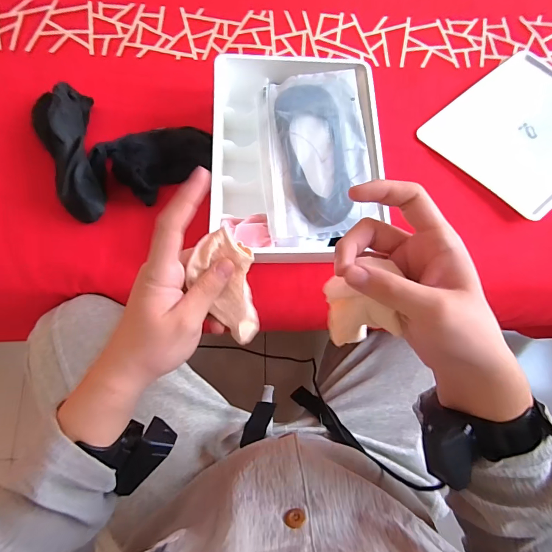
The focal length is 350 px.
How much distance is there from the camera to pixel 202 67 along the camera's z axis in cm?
57.6

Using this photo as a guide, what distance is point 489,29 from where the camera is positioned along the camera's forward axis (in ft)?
2.07

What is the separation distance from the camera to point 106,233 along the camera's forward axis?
0.47 m

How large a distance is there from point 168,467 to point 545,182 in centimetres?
64.9

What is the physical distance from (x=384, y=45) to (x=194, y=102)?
13.45 inches

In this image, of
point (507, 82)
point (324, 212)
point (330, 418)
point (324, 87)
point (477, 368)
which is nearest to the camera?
point (477, 368)

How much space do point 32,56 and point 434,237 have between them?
0.68 meters

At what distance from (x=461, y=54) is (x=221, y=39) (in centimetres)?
41.1

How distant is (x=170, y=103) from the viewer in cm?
55.9

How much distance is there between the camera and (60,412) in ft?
0.96

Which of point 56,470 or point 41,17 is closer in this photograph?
point 56,470

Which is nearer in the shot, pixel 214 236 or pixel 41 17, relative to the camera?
pixel 214 236

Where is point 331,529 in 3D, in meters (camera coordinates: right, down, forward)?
(0.044, 0.201, 0.280)

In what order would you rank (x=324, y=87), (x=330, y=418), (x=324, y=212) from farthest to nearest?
1. (x=330, y=418)
2. (x=324, y=87)
3. (x=324, y=212)

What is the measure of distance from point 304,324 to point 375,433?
20.4 cm

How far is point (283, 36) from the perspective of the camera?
605 mm

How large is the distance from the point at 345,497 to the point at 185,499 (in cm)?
18.1

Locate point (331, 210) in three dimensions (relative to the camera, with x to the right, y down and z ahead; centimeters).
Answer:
(6.5, -7.6, 41.1)

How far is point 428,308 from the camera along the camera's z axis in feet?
0.74

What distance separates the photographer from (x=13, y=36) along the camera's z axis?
580 mm

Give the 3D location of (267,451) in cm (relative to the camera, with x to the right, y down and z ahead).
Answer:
(-0.8, 16.7, 33.6)

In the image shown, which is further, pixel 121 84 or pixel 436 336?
pixel 121 84

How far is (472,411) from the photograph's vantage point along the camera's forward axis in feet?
0.92
